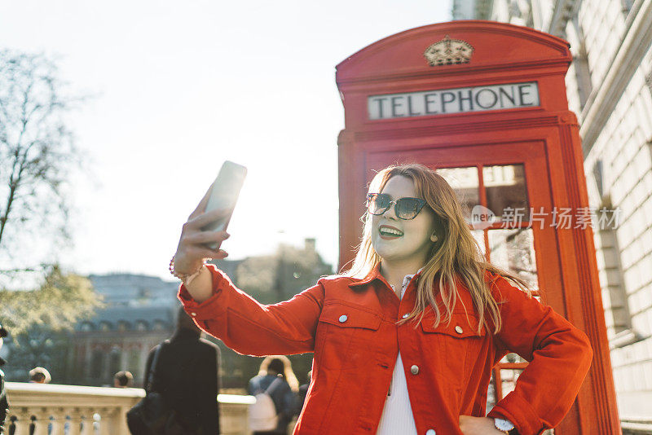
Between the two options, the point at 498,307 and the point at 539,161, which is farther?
the point at 539,161

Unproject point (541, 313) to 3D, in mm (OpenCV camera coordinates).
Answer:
(683, 303, 1742)

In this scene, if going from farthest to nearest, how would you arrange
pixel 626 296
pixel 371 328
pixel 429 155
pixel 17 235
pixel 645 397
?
pixel 17 235, pixel 626 296, pixel 645 397, pixel 429 155, pixel 371 328

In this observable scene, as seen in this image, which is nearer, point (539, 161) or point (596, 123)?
point (539, 161)

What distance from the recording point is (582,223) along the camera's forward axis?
2572 millimetres

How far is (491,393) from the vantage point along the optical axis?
2.61m

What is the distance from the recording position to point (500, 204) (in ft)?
9.05

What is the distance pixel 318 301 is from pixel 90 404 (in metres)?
3.61

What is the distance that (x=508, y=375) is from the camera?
8.43 ft

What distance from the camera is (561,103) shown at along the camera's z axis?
2.79 meters

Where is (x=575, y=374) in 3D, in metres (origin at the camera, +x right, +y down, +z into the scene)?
(0.73, 0.46, 1.60)

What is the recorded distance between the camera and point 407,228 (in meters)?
1.92

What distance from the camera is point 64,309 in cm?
1418

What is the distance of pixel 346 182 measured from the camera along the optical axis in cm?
279

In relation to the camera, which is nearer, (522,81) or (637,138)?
(522,81)

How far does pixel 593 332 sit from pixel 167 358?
3176mm

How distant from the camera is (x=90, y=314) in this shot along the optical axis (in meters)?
15.6

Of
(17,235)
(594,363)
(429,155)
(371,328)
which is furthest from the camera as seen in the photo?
(17,235)

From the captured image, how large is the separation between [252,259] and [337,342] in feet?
108

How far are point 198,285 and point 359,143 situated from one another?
1.54 metres

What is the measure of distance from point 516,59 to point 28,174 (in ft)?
43.0

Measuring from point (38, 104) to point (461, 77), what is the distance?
1332 cm

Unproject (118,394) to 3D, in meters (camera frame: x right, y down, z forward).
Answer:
(-1.85, 1.58, 4.90)
